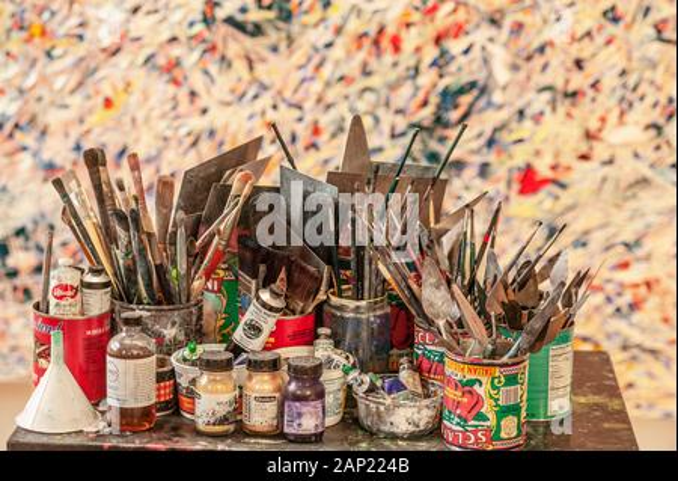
Query: Figure out the length of the white funnel. Measure in metres. Reply in plain English.
Result: Somewhere around 0.14 m.
Query: Could you tell me the width of the glass bottle @ (131, 377), in metres? Reply in plain English.
Result: Close to 0.06 m.
Query: What is the longest measurement of the glass bottle @ (131, 377), in metres? Reply in plain English.
Result: I'd put the glass bottle @ (131, 377) at 0.16 m.
Query: If you stretched a string from the white funnel @ (58, 398) straight to the paintbrush @ (223, 232), how long would it be, in metres? Reply in plain English.
Result: Just about 0.32 m.
